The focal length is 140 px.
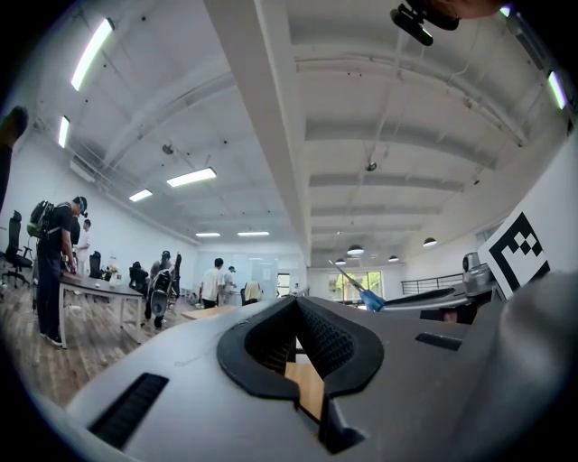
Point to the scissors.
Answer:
[364, 292]

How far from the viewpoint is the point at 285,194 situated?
1518mm

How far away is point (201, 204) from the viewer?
4.369 metres

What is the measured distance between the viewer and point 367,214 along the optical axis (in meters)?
4.455

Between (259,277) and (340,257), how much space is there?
3.791 meters

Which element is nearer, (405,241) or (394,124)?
(394,124)

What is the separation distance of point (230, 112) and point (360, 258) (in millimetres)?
7098

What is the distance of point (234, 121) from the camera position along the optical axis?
193.3 cm

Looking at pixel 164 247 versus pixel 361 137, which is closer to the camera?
pixel 361 137

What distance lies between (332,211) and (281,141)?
4082mm

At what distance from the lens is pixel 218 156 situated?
2631mm

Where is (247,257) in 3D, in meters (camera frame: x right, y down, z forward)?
(-1.913, 1.145, 5.621)

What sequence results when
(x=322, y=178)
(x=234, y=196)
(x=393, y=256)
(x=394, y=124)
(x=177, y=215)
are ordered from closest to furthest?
(x=394, y=124) → (x=322, y=178) → (x=234, y=196) → (x=177, y=215) → (x=393, y=256)

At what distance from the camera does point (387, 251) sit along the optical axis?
6175 mm

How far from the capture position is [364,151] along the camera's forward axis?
2.509 metres

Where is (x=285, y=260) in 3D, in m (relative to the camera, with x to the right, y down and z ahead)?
(-0.259, 1.282, 5.847)

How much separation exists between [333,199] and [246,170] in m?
2.750

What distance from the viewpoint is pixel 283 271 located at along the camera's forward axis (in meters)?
5.658
